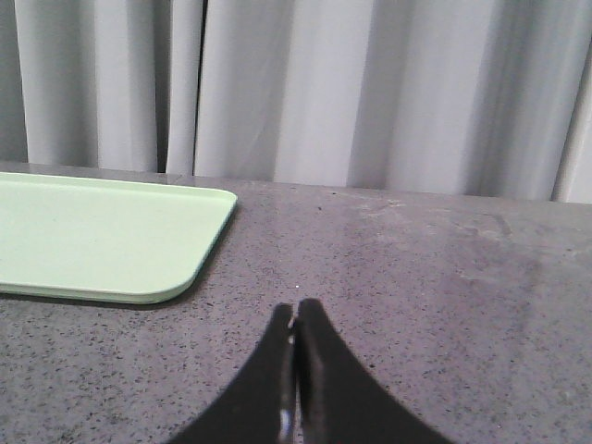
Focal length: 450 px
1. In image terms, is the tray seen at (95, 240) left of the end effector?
yes
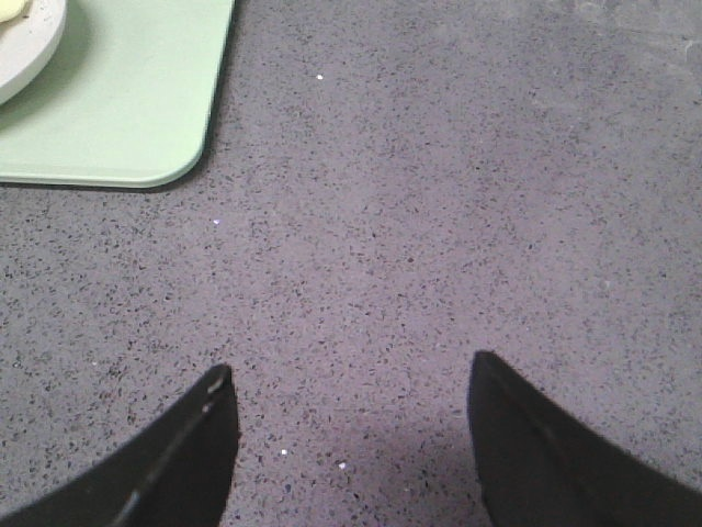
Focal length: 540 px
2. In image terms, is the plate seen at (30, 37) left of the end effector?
yes
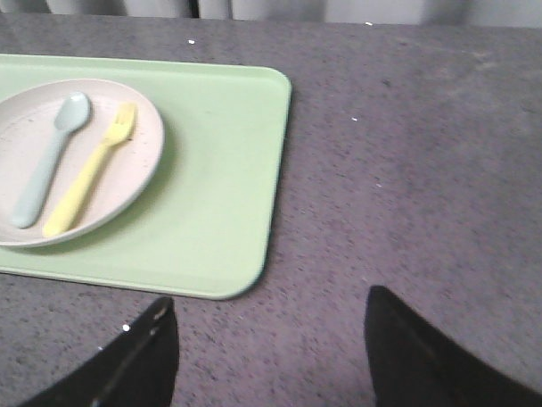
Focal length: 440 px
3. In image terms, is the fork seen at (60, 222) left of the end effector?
yes
